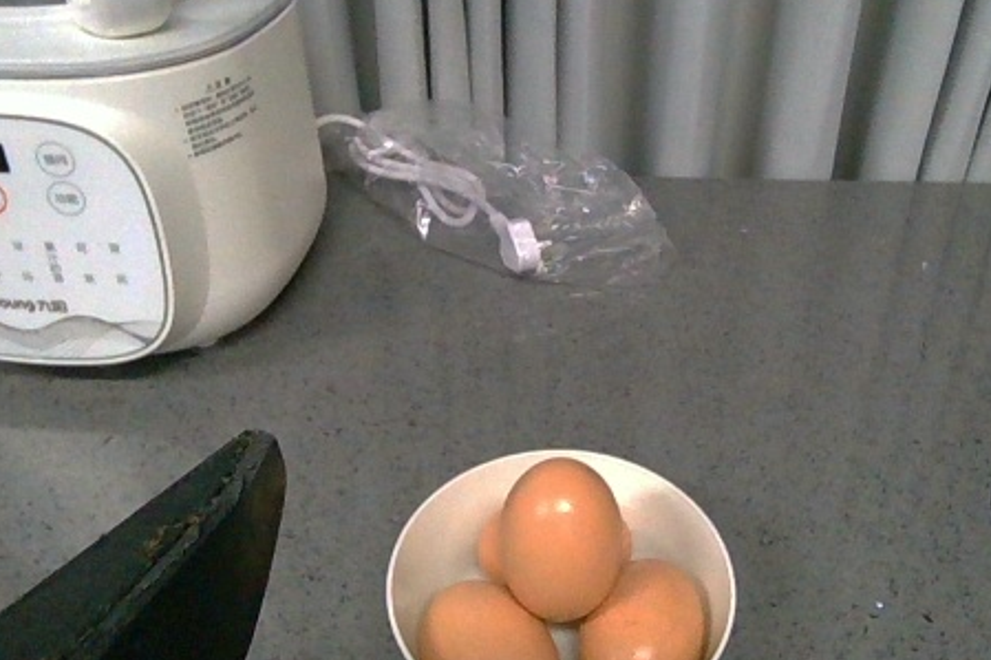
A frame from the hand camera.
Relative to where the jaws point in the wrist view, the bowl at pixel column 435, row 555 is 18.4 cm down.
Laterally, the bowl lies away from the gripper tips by 5.2 cm to the left.
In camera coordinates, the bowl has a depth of 32.1 cm.
